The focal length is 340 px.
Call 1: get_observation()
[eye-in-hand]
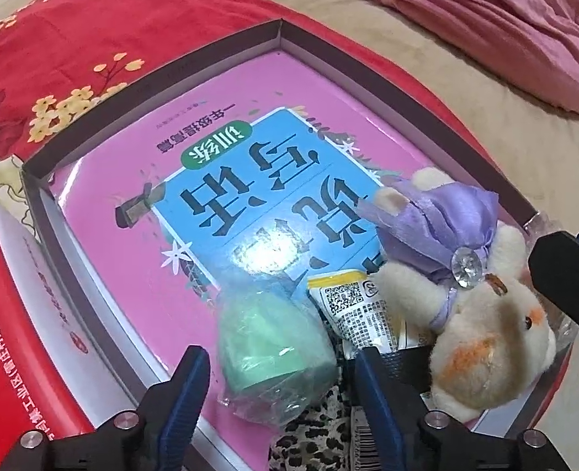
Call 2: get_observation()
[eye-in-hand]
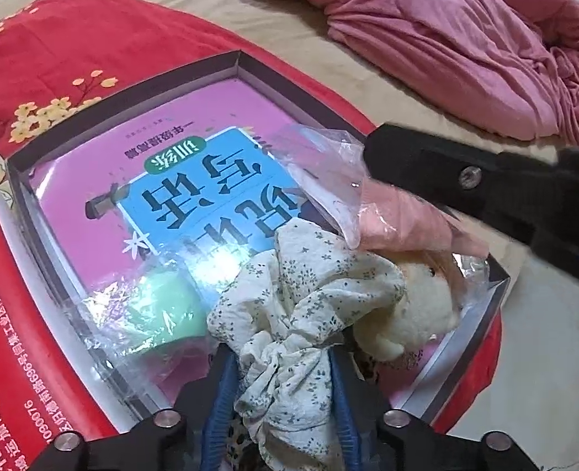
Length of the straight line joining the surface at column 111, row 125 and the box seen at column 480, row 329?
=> Looks like 30.9 cm.
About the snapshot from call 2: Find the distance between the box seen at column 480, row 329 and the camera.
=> 19.0 cm, roughly.
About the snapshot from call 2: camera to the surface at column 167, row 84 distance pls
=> Depth: 25.7 cm.
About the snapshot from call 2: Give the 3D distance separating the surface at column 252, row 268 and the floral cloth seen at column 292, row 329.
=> approx 2.9 cm
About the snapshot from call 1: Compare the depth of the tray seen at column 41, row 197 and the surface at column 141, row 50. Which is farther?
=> The surface at column 141, row 50 is further away.
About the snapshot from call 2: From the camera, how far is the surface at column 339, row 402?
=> Around 8.7 cm.
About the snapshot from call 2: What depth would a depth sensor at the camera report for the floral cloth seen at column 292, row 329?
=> Looks like 10.6 cm.
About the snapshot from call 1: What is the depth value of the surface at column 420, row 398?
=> It's 8.3 cm away.
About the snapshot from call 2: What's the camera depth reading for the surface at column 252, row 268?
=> The camera is 12.3 cm from the surface at column 252, row 268.
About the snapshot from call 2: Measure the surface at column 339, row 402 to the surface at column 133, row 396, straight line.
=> approx 10.1 cm
